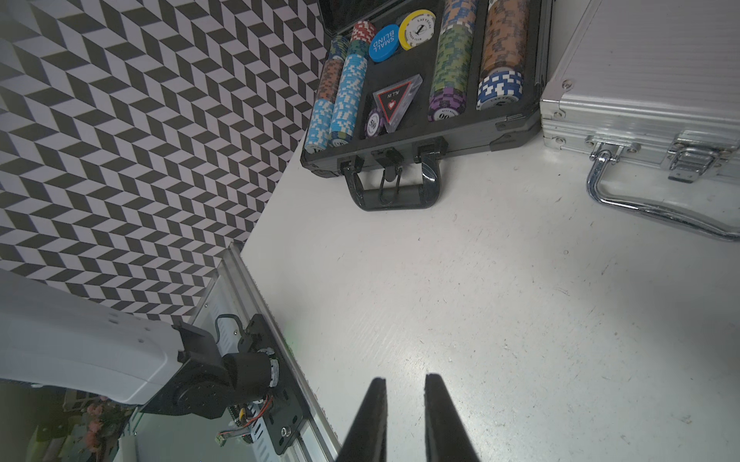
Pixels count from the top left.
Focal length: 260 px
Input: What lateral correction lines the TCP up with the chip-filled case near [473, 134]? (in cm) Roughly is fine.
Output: 9 cm right or so.
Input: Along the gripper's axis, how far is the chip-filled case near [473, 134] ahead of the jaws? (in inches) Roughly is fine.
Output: The chip-filled case near [473, 134]: 8 in.
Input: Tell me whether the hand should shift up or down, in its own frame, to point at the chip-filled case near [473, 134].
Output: Move the gripper up.
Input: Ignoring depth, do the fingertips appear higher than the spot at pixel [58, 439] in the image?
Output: Yes.
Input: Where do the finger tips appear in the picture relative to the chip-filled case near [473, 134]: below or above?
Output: The finger tips appear below the chip-filled case near [473, 134] in the picture.
